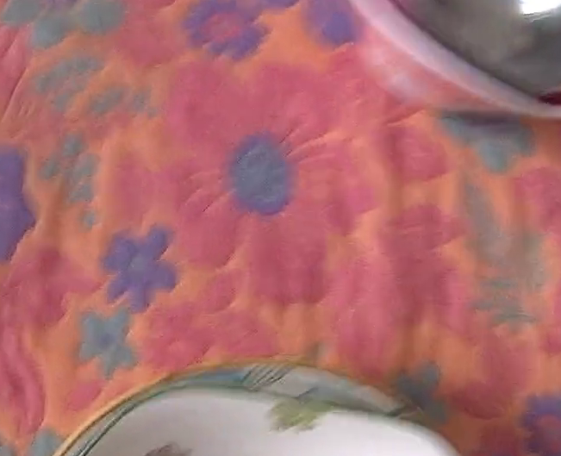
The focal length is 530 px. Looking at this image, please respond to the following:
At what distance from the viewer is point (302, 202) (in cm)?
23.1

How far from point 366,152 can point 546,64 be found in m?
0.091

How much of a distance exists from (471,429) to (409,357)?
0.155 ft

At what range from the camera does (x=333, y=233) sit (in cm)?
23.0

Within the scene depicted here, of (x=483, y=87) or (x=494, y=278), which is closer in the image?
(x=483, y=87)

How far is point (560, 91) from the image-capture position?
194 mm

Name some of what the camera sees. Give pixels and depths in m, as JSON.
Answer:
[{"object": "white plate", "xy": [227, 434], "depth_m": 0.171}, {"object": "flowered tablecloth", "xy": [158, 166], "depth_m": 0.224}, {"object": "pink bowl", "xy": [400, 54], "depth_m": 0.187}]

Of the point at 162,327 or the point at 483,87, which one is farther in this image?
the point at 162,327

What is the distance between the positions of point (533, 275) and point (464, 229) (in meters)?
0.044

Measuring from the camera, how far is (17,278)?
8.00 inches

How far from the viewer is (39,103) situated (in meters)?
0.221

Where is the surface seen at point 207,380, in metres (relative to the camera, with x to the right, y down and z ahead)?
(-0.024, 0.049, 0.168)

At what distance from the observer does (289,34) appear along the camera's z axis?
0.249 metres

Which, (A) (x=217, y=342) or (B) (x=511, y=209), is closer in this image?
(A) (x=217, y=342)

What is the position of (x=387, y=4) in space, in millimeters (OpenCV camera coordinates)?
(37, -83, 179)

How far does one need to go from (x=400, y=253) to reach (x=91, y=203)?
0.444ft

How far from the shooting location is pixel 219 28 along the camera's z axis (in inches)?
9.59

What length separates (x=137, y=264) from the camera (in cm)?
21.3
